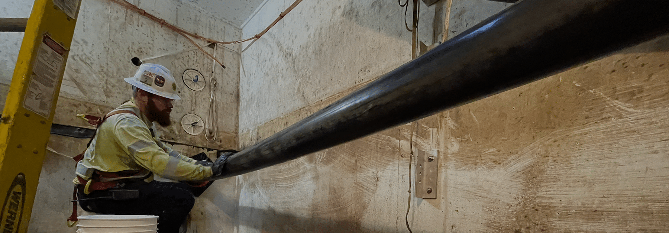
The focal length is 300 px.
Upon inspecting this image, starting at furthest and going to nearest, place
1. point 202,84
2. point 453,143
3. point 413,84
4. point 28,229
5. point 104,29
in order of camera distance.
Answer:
point 202,84 > point 104,29 > point 28,229 > point 453,143 > point 413,84

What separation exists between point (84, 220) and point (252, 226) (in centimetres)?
137

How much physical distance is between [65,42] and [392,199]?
143cm

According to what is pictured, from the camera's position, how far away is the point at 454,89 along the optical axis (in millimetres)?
456

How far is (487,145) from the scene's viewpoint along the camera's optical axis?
3.34ft

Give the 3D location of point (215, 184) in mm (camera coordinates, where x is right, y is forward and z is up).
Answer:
(-1135, 2814, -648)

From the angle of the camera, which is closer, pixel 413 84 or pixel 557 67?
pixel 557 67

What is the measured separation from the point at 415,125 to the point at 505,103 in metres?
0.38

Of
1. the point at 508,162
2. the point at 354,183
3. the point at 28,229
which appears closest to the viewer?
the point at 508,162

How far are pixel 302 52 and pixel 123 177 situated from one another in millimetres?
1363

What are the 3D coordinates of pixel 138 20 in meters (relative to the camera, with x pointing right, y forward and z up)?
(-1.78, 2.68, 0.87)

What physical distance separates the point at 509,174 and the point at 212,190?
8.48ft

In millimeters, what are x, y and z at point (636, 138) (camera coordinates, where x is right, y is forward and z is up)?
(722, 708, -53)

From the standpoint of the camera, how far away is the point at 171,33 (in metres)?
2.88

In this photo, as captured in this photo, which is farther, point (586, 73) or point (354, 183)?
point (354, 183)

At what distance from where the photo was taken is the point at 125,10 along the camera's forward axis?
103 inches

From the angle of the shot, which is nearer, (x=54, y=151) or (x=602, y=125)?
(x=602, y=125)

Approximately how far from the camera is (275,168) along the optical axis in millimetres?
2266

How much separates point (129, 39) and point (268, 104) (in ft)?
4.53

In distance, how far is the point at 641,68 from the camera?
711 millimetres

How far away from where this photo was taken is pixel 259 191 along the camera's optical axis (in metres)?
2.45

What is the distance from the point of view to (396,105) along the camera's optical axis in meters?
0.53

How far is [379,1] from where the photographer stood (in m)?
1.54
